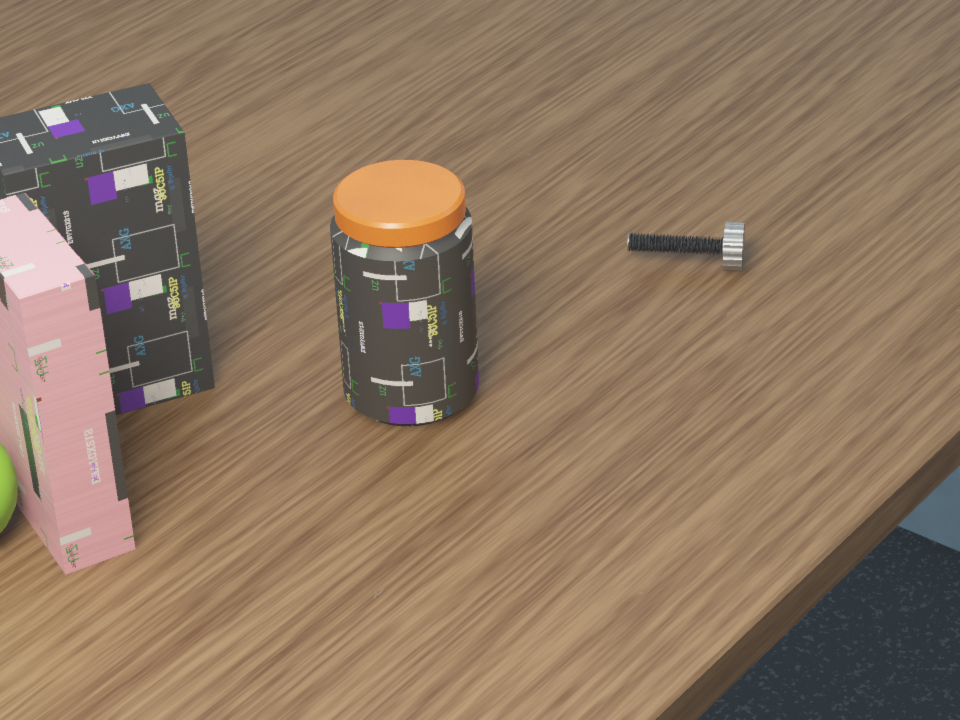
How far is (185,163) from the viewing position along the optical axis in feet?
4.326

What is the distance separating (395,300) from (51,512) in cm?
21.0

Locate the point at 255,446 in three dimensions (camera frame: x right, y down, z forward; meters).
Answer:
(-0.122, 0.047, 1.356)

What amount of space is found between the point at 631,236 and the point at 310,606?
35.6 cm

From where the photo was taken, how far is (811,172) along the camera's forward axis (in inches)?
61.99

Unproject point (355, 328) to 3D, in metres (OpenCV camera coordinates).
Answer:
(-0.067, -0.017, 1.335)

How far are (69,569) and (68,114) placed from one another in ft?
0.802

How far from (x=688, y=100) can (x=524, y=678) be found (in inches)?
22.79

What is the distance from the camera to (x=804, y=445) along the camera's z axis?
133.8 centimetres

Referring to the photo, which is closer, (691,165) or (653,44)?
(691,165)

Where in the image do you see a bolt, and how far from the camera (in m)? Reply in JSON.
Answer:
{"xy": [697, 244], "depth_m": 1.478}

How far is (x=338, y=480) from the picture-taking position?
1.328 m

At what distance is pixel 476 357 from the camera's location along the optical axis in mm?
1370

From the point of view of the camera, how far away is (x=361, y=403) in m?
1.362

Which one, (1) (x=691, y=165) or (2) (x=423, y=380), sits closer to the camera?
(2) (x=423, y=380)

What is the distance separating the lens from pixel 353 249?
1.306m

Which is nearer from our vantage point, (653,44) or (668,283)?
(668,283)

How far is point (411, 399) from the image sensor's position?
1348mm
